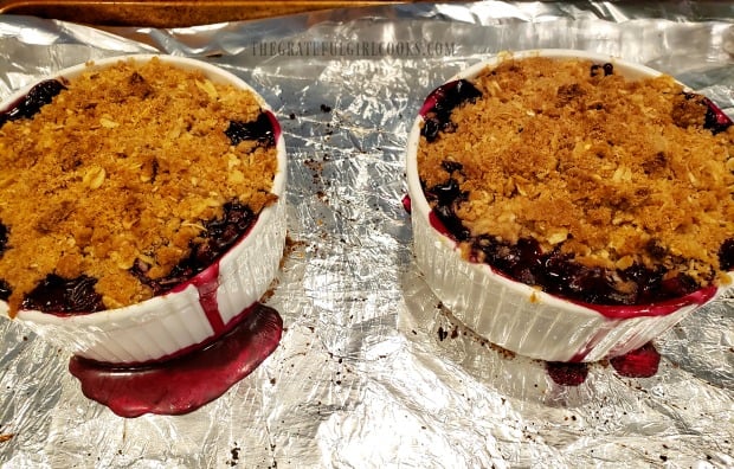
Of the blueberry crumble at 581,180 and point 406,25, the one sitting further away is point 406,25.
Of point 14,21 and point 166,119, the one sitting further away is point 14,21.
The estimated depth of the white ramekin at 522,301 from the camera is 27.5 centimetres.
